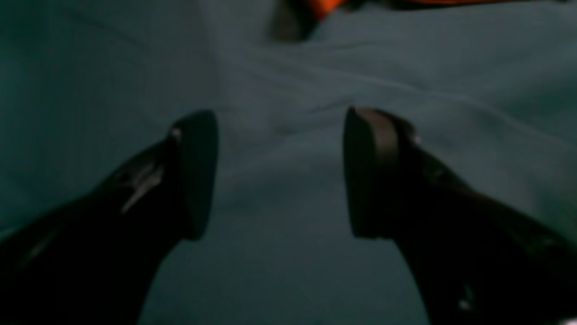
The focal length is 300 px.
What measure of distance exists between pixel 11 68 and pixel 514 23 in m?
0.414

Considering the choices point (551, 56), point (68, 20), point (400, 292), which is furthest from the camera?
point (68, 20)

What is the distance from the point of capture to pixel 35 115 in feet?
0.774

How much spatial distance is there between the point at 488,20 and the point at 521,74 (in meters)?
0.052

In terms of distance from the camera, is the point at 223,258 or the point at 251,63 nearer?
the point at 223,258

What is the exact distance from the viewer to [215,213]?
202mm

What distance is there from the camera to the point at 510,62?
21.7cm

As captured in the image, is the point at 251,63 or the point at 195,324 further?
the point at 251,63

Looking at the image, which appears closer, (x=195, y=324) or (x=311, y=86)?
(x=195, y=324)

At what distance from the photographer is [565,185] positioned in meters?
0.189

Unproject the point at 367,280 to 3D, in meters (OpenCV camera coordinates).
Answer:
(0.048, 0.072, 0.182)

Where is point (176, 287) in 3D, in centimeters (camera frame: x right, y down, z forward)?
(-7.1, 7.9, 18.9)

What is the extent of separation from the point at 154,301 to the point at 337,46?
0.724 feet

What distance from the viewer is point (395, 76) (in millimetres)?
222

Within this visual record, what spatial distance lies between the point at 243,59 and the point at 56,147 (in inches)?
6.21

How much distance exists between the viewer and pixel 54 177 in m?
0.219

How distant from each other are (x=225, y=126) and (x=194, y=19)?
0.106 metres

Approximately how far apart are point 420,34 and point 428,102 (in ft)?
0.195

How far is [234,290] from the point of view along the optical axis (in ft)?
0.611

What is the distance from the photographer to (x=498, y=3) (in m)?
0.233

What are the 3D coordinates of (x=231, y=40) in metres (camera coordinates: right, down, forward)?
(-0.047, -0.100, 0.243)

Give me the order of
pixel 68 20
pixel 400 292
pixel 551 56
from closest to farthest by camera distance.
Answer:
1. pixel 400 292
2. pixel 551 56
3. pixel 68 20

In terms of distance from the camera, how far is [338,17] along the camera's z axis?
242 mm
